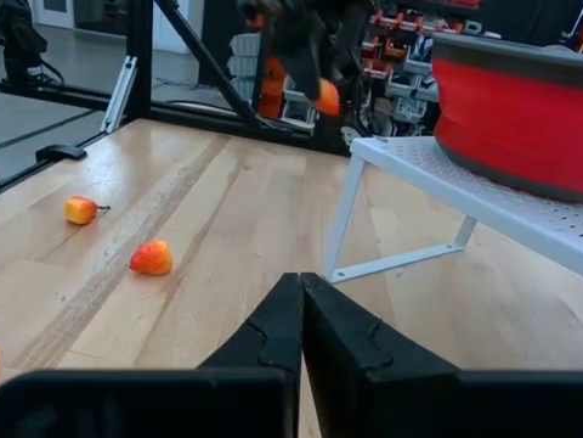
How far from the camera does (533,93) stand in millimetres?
221

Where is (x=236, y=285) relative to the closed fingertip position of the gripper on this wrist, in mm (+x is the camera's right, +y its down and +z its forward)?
(-51, 39, 234)

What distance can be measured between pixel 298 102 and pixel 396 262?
2.084 metres

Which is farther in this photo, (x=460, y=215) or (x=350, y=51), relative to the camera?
(x=460, y=215)

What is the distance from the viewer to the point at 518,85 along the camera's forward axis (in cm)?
22.3

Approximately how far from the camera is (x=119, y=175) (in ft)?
1.618

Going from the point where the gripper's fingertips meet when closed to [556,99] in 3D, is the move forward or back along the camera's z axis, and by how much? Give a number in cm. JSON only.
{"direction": "forward", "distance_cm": 10.8}

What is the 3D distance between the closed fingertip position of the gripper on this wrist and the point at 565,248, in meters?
0.168

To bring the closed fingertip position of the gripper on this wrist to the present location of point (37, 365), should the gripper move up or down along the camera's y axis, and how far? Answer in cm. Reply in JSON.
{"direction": "down", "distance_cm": 7.3}

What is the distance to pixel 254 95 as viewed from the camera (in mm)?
2864

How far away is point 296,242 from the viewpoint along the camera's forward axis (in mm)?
428

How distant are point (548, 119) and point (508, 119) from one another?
0.064 feet

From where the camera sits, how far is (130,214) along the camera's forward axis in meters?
0.413

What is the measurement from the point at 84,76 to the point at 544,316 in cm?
372.6

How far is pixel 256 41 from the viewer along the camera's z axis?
2.746 metres

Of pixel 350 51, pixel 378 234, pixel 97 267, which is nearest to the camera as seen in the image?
pixel 97 267

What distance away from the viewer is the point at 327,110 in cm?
40.8

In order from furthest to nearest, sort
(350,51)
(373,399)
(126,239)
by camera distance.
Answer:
(350,51) > (126,239) > (373,399)

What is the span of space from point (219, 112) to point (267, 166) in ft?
0.737

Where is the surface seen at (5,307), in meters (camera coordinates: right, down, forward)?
(-0.209, 0.064, 0.267)

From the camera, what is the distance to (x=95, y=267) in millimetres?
326

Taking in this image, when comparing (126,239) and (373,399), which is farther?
(126,239)

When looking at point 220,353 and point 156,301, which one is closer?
point 220,353

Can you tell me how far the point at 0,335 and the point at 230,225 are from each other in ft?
0.778

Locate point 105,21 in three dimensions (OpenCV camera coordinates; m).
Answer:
(-2.368, -2.506, 4.784)

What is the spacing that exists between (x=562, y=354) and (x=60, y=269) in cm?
43.1

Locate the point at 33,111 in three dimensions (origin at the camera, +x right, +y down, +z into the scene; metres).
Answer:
(-2.169, -0.905, 3.111)
